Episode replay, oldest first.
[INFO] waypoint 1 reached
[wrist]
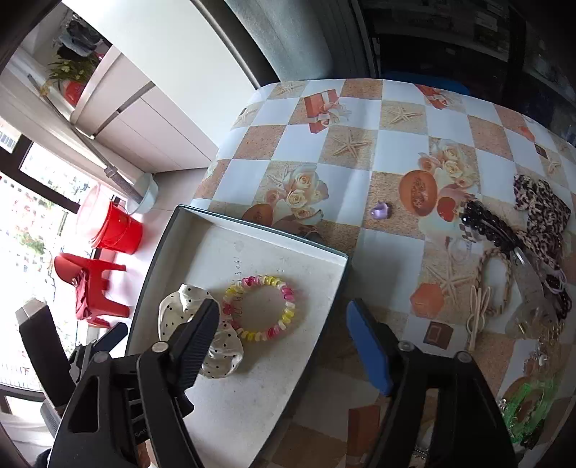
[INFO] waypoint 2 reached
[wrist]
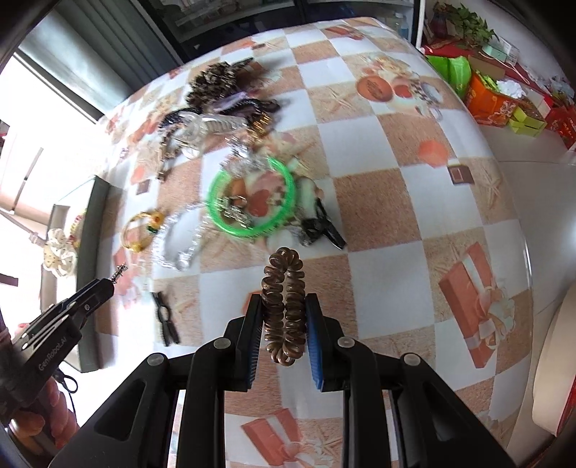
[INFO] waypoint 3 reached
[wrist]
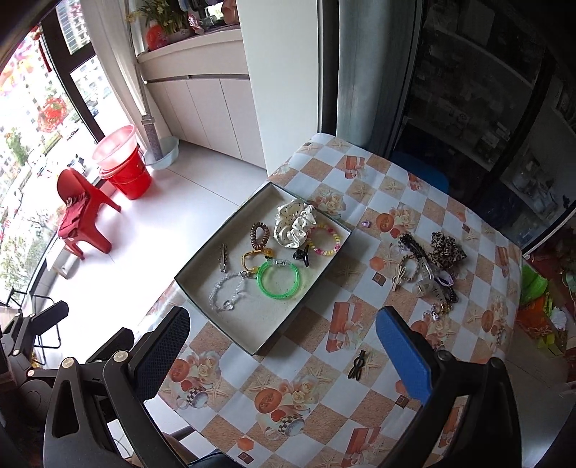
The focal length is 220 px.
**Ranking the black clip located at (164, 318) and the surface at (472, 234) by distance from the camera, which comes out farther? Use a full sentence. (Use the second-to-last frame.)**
Of the black clip located at (164, 318) and the surface at (472, 234), the one with the larger depth is the black clip located at (164, 318).

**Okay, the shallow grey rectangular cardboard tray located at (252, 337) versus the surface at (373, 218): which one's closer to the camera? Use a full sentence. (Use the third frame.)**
Between the shallow grey rectangular cardboard tray located at (252, 337) and the surface at (373, 218), the one that comes first in depth is the shallow grey rectangular cardboard tray located at (252, 337).

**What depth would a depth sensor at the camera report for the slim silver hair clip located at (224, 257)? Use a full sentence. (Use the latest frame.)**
Along the camera's viewing axis, the slim silver hair clip located at (224, 257) is 43.2 centimetres out.

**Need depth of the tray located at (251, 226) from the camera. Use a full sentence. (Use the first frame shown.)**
From where the picture was taken, the tray located at (251, 226) is about 20.6 centimetres away.

